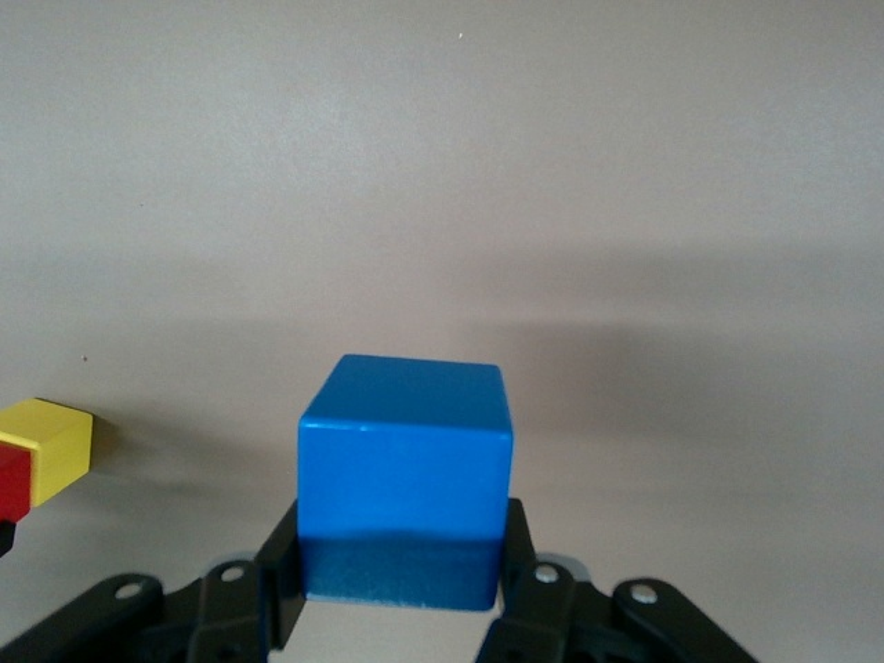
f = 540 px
Toward the yellow cube near (57, 431), the red block near (14, 459) needs a camera-frame move of 0 centimeters to the right, 1 centimeter up and 3 centimeters forward.
With the blue block near (404, 438) as the reference, the yellow cube near (57, 431) lies to the left in the picture.
Against the blue block near (404, 438), in depth from the camera, the yellow cube near (57, 431) is farther.
